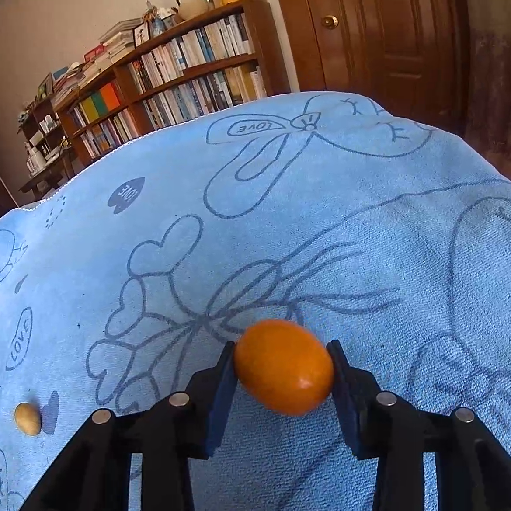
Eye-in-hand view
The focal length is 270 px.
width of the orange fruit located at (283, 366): 1.7 in
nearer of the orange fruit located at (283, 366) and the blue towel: the orange fruit
